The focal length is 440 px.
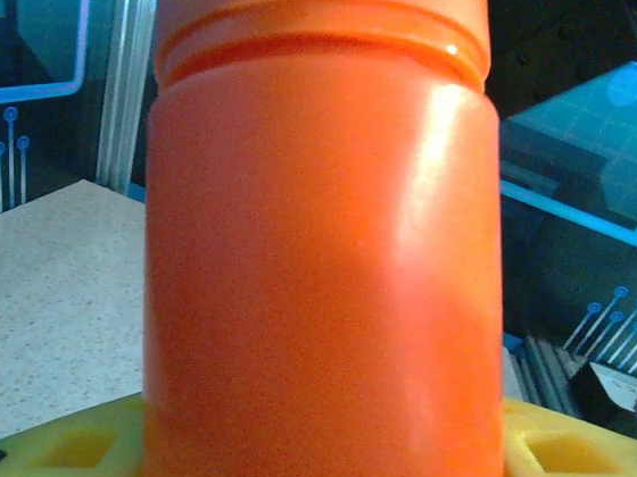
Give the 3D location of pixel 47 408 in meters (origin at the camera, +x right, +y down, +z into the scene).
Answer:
(-0.218, 0.137, 0.348)

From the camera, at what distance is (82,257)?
526 millimetres

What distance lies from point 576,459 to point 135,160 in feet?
2.502

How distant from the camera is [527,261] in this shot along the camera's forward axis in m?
0.663

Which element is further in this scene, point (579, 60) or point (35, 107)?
point (35, 107)

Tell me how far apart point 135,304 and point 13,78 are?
0.292m

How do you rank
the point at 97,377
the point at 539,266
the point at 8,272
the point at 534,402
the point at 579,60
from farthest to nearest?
the point at 539,266 → the point at 534,402 → the point at 8,272 → the point at 97,377 → the point at 579,60

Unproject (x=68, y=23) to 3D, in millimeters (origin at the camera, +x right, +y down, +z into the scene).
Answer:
(-308, -266, 542)

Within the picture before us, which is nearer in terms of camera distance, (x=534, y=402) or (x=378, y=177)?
(x=378, y=177)

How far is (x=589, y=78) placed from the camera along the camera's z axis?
154 millimetres

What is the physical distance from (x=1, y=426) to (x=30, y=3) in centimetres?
43.5

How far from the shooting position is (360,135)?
50 millimetres

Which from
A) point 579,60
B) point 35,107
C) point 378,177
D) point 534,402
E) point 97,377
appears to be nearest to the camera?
point 378,177

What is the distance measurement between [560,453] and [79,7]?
670 mm

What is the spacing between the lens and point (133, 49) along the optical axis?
63.9 cm

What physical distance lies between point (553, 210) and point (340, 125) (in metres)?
0.668

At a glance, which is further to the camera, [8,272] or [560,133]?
[560,133]

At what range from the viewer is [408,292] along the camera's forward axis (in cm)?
5.0

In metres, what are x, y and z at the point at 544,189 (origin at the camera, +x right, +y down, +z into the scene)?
(0.316, -0.069, 0.620)

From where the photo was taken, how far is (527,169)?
615 mm

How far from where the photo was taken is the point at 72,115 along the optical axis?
24.00 inches

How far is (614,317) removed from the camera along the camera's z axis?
67.0 cm

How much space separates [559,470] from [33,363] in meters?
0.430
